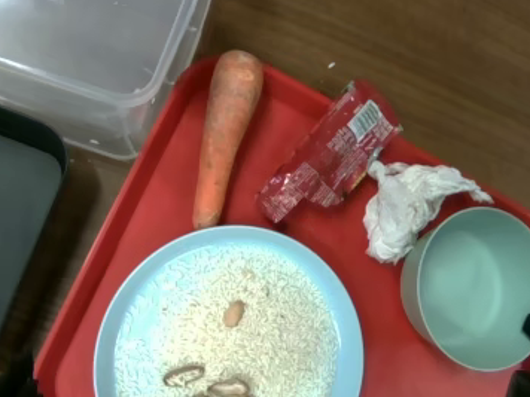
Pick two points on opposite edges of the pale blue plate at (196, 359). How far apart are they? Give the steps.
True size ~ 18.6 cm
Edge pixels: (96, 359), (362, 359)
Apparent size = 362 - 96 = 266 px
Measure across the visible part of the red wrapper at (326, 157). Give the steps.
True size ~ 5.1 cm
Edge pixels: (304, 139), (357, 183)
Apparent size = sqrt((357 - 304)**2 + (183 - 139)**2) = 69 px
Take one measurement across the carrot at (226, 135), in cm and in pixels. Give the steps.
True size ~ 12.2 cm
Edge pixels: (208, 226), (243, 52)
Apparent size = sqrt((243 - 208)**2 + (226 - 52)**2) = 177 px
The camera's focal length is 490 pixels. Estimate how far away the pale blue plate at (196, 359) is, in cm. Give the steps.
Distance from the camera = focal length * true size / apparent size = 490 * 18.6 / 266 = 34.3 cm
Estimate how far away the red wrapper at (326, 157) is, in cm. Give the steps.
Distance from the camera = focal length * true size / apparent size = 490 * 5.1 / 69 = 36.2 cm
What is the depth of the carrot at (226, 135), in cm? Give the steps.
Distance from the camera = focal length * true size / apparent size = 490 * 12.2 / 177 = 33.8 cm
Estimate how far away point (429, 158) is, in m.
0.392
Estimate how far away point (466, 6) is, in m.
0.442
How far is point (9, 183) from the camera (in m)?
0.320
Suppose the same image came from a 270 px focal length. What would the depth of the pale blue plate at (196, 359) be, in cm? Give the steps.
Distance from the camera = focal length * true size / apparent size = 270 * 18.6 / 266 = 18.9 cm
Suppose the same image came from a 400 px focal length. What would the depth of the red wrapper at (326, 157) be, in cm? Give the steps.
Distance from the camera = focal length * true size / apparent size = 400 * 5.1 / 69 = 29.6 cm
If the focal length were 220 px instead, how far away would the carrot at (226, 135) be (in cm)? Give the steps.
Distance from the camera = focal length * true size / apparent size = 220 * 12.2 / 177 = 15.2 cm
